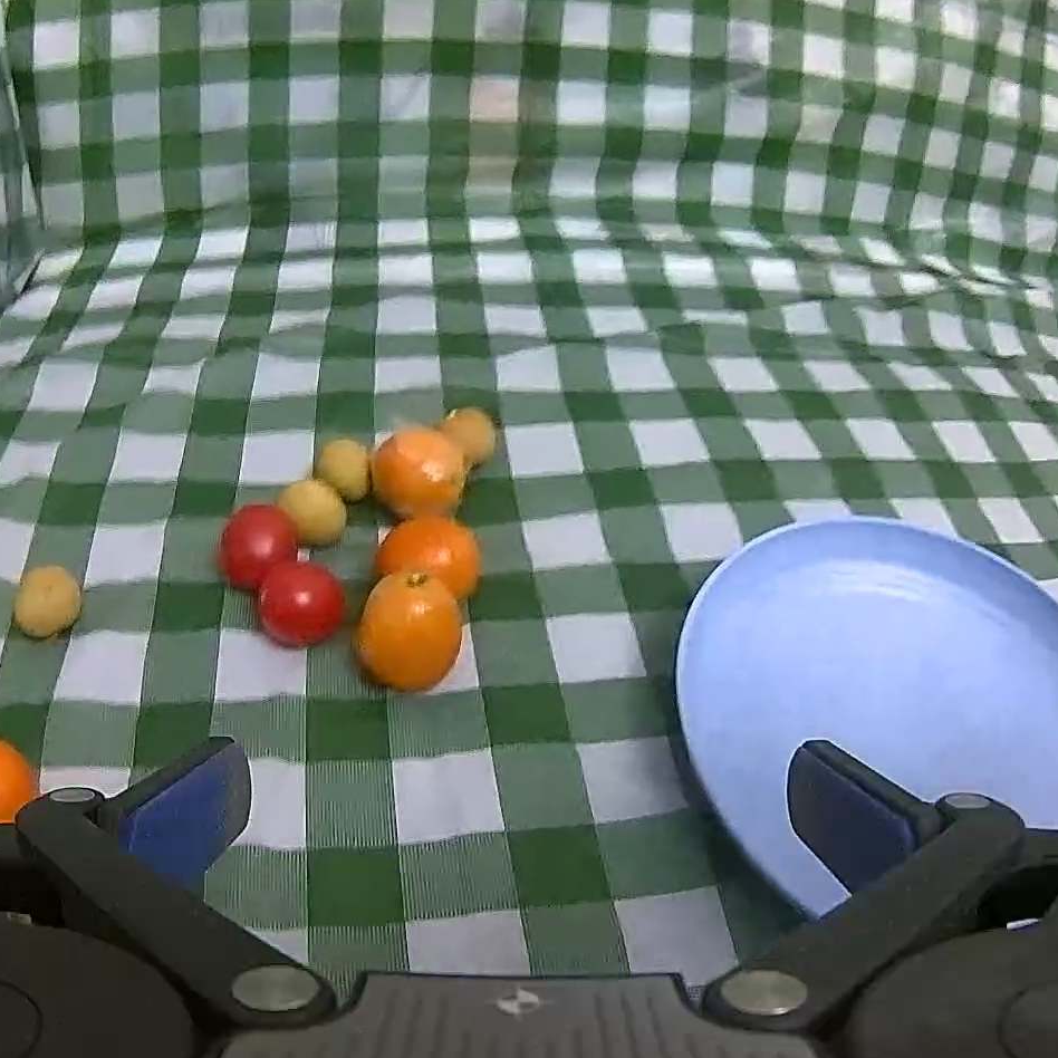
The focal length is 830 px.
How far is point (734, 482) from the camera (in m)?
0.379
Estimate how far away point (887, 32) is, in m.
0.509
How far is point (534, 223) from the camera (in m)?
0.545
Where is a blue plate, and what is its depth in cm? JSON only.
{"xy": [903, 645], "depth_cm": 31.4}
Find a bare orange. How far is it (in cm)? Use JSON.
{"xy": [425, 544], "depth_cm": 30.3}
